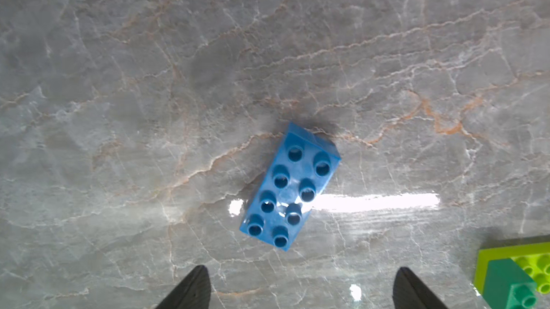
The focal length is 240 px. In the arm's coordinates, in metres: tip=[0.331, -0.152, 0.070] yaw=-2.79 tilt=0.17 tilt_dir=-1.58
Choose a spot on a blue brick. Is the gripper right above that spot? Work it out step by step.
Blue brick: at (290, 186)
Spot straight below the gripper: (294, 221)
Error right in the picture ~ -0.002 m
Error up in the picture ~ 0.018 m
Picture right, in the arm's axes = (cos(yaw), sin(yaw)) = (cos(-2.79), sin(-2.79)) = (-0.939, -0.344)
Picture up, in the arm's axes = (-sin(yaw), cos(yaw)) = (0.344, -0.939)
Move = error right * picture right + error up * picture up = -0.002 * (-0.939, -0.344) + 0.018 * (0.344, -0.939) = (0.008, -0.016) m
Goal = tip + move = (0.331, -0.152) + (0.008, -0.016) = (0.339, -0.168) m
Distance to move = sqrt(0.008**2 + (-0.016)**2) = 0.018 m
Lined up (within 0.02 m)? 0.018 < 0.02, so yes
